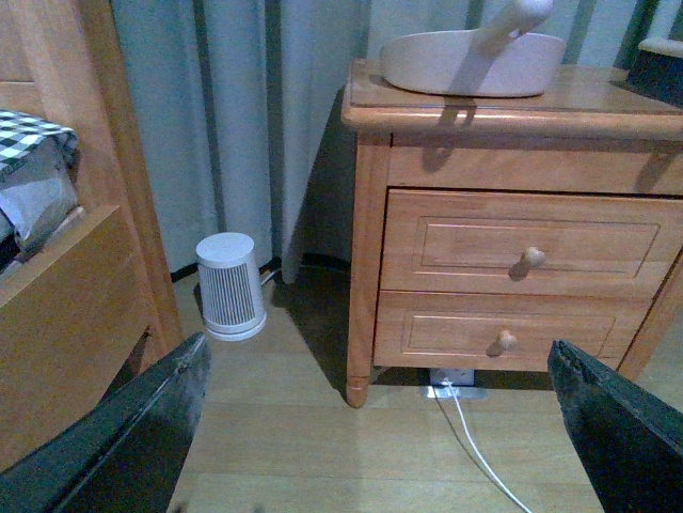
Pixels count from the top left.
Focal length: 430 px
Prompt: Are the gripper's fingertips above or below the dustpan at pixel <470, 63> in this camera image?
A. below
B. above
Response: A

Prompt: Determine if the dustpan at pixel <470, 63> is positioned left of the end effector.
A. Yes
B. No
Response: B

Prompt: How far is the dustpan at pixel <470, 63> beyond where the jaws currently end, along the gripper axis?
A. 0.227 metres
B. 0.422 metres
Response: B

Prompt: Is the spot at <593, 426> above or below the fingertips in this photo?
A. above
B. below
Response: B

